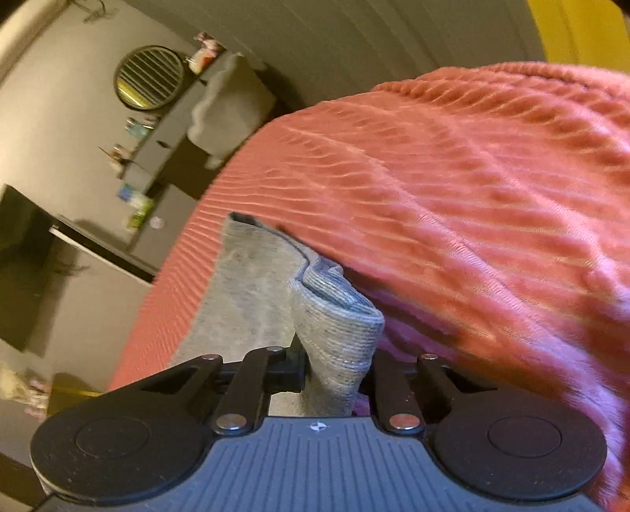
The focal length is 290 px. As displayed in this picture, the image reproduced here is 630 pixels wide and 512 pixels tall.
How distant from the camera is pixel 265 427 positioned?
0.06 metres

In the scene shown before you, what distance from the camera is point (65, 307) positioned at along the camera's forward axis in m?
1.46

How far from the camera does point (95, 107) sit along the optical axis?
4.069 feet

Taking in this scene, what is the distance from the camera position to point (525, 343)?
0.327ft

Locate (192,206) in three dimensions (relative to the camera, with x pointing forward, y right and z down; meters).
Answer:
(1.408, -0.627, -0.292)

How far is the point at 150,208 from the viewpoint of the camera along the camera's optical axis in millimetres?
1347

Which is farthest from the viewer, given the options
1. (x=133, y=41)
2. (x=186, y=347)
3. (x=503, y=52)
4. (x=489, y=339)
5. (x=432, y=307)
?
(x=133, y=41)

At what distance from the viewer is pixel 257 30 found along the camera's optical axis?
1051mm

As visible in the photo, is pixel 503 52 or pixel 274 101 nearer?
pixel 503 52

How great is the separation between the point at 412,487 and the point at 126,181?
1.71 metres

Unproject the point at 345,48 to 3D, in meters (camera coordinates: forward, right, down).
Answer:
(0.936, 0.122, -0.854)

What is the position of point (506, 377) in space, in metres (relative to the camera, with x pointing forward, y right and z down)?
(0.103, 0.085, 0.050)

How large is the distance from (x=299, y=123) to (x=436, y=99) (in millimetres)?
241

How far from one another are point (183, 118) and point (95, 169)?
2.260ft

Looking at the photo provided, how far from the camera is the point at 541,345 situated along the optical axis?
3.67 inches

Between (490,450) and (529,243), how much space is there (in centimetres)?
11.6

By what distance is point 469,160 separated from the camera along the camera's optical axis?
0.17 m

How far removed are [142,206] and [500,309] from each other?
179.9 cm

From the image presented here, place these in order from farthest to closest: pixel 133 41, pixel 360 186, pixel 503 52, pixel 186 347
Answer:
pixel 133 41 > pixel 503 52 > pixel 186 347 > pixel 360 186

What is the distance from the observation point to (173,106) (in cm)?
123.3

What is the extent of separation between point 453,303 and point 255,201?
0.950 ft

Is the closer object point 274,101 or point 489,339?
point 489,339

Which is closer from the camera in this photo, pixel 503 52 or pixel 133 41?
pixel 503 52
